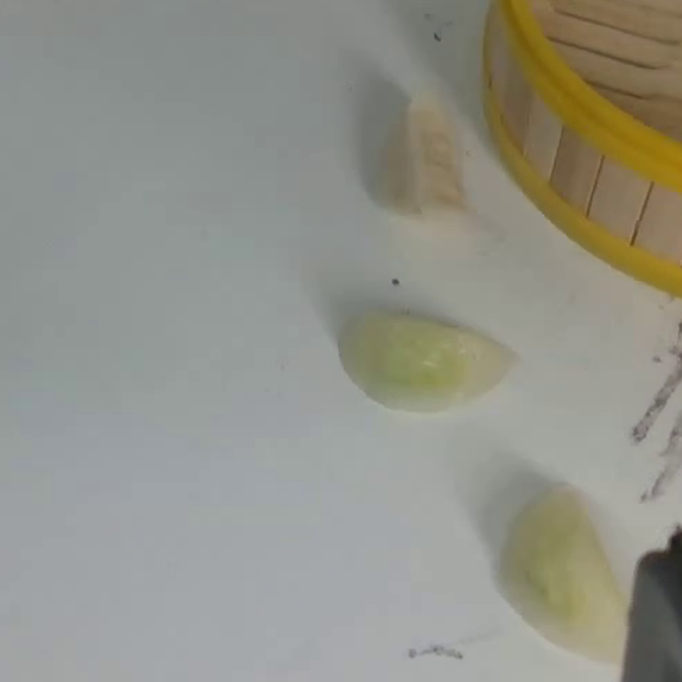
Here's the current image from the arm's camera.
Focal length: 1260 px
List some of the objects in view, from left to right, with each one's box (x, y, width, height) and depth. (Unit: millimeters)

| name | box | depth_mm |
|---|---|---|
| beige food piece | [338, 312, 176, 100] | 429 |
| beige food piece | [383, 96, 86, 121] | 471 |
| beige food piece | [498, 489, 131, 176] | 384 |

